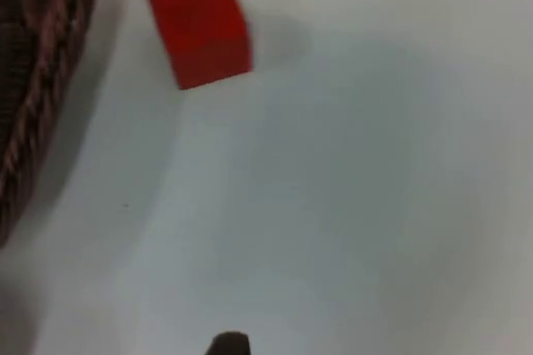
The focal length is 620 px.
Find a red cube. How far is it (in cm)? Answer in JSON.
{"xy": [202, 24], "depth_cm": 34.9}
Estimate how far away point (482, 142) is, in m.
0.388
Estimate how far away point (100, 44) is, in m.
0.397
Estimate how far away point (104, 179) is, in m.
0.373
